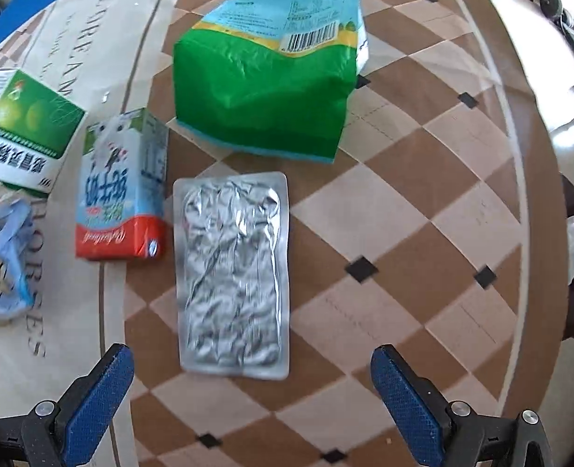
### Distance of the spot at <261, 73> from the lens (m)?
approximately 0.144 m

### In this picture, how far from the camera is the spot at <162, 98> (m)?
approximately 0.196 m

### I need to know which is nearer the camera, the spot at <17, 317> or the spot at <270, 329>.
the spot at <270, 329>

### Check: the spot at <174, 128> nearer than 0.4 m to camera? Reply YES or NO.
YES

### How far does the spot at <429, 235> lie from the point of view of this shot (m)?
approximately 0.170 m

